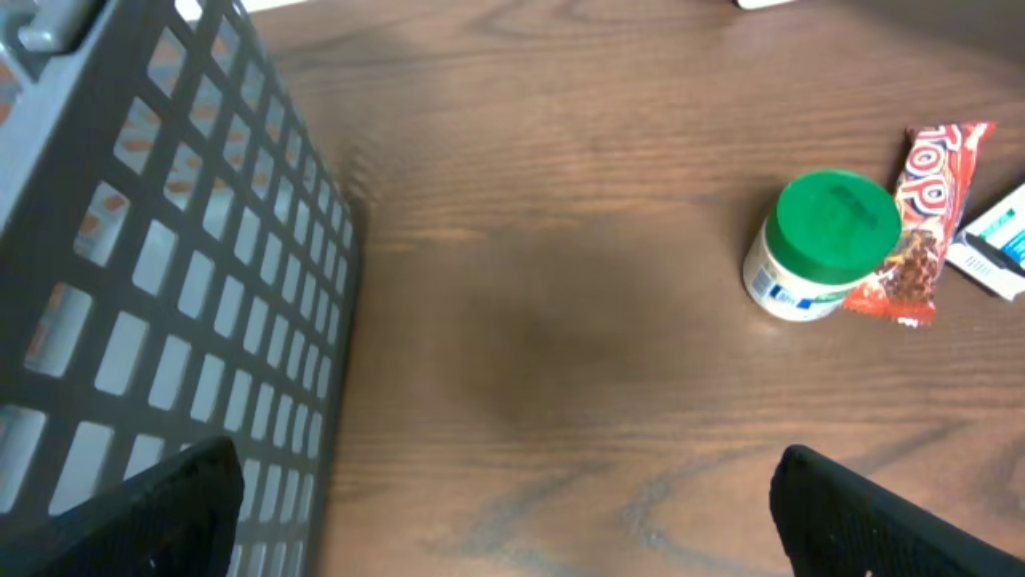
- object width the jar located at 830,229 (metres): 0.062
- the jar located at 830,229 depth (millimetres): 287
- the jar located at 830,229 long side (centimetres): 9.7
